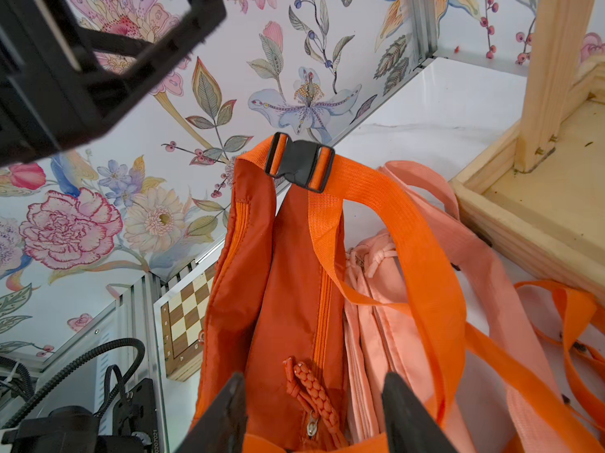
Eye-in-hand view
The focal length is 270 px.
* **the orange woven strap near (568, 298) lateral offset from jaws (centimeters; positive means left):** -20.3
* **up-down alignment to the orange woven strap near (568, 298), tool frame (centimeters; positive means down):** 5.2
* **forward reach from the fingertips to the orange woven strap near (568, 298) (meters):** 0.113
